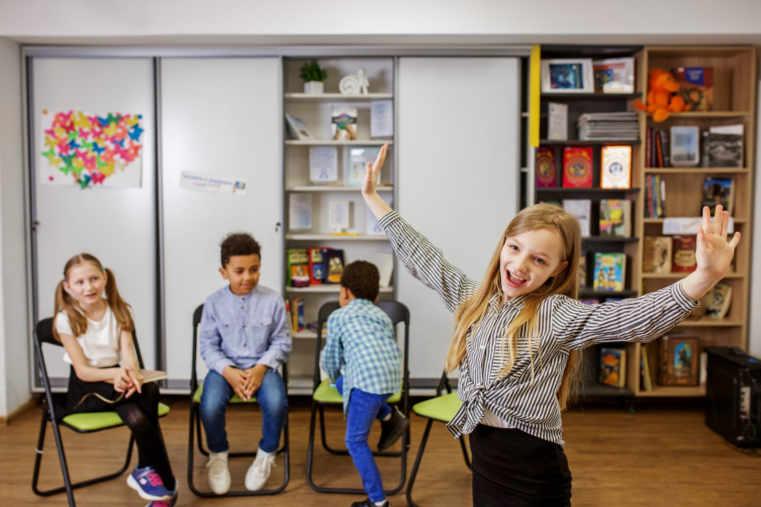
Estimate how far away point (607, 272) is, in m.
3.35
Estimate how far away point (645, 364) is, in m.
3.30
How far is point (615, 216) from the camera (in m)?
3.33
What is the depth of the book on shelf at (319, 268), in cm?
350.8
